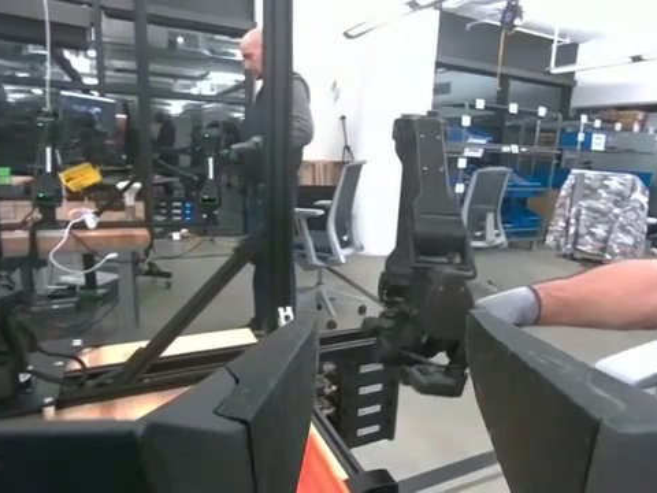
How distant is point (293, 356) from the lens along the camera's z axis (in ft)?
0.258

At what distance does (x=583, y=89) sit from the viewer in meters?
5.087

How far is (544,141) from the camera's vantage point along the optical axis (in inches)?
199.68

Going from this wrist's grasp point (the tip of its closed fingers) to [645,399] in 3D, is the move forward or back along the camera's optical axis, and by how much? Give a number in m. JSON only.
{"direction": "back", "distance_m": 0.048}

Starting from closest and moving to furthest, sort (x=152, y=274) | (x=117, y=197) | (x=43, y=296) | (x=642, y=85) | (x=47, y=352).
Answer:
(x=47, y=352)
(x=117, y=197)
(x=43, y=296)
(x=152, y=274)
(x=642, y=85)

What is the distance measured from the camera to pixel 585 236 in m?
3.111

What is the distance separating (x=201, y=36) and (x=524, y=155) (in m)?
3.699

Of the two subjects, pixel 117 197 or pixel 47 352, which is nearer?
pixel 47 352

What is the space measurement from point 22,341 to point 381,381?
54.3 cm

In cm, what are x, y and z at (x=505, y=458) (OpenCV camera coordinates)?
(3.5, 4.1, 8.3)

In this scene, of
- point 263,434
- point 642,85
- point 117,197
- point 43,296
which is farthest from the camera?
point 642,85

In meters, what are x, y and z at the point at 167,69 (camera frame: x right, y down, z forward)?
(-1.514, -1.678, 4.296)

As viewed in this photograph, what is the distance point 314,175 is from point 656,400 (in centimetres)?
422.1

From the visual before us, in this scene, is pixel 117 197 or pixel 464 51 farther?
pixel 464 51

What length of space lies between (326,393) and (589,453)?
0.757 meters

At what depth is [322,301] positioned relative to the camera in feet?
10.902

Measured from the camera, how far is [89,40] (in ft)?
11.284

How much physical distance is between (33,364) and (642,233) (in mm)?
3388

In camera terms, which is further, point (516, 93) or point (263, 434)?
point (516, 93)

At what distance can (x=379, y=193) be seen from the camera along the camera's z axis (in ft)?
13.850

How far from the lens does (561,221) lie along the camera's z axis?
3.244 meters

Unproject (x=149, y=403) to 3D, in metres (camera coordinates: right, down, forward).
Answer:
(-0.243, 0.215, 0.619)

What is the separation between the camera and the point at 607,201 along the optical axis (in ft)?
9.882

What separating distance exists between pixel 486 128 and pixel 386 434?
478.9 centimetres

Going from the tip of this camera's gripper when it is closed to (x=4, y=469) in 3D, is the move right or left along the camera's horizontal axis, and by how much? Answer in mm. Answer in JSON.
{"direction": "left", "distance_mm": 44}

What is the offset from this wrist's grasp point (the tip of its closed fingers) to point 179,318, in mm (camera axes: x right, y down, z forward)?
(-229, 83, 539)

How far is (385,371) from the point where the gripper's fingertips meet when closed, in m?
0.721
